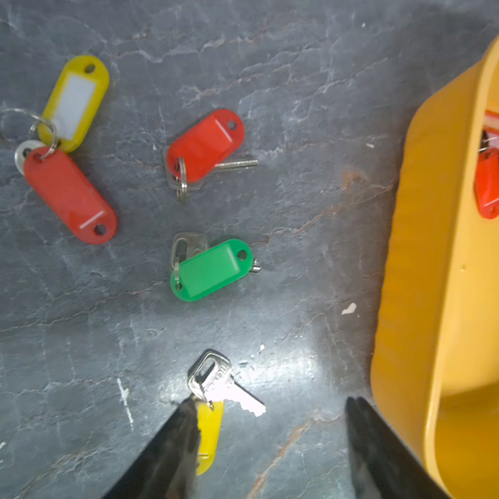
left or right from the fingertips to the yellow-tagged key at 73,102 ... Left.
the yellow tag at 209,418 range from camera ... 17 centimetres.
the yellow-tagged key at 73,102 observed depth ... 14 centimetres.
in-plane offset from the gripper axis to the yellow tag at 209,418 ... 4 centimetres left; 7 centimetres down.
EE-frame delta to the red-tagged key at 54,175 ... 10 centimetres left; 6 centimetres up; 7 centimetres forward.
